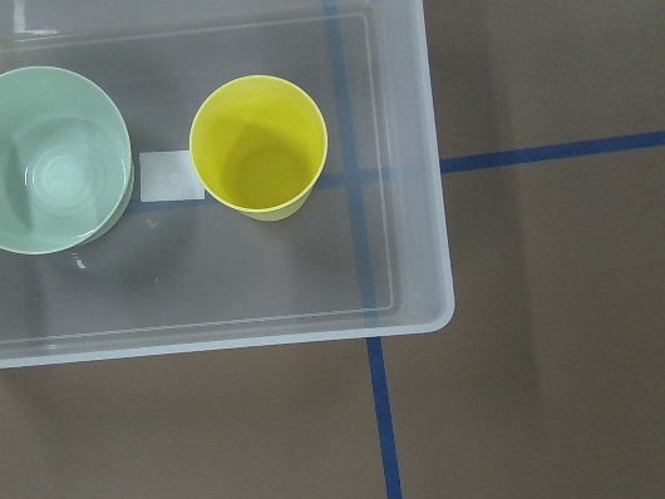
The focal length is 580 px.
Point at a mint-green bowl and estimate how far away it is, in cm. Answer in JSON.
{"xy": [37, 147], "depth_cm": 41.4}
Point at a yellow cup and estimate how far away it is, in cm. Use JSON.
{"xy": [257, 134], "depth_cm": 39.0}
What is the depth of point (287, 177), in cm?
40.5
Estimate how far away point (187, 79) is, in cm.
41.5
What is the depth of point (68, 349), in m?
0.374
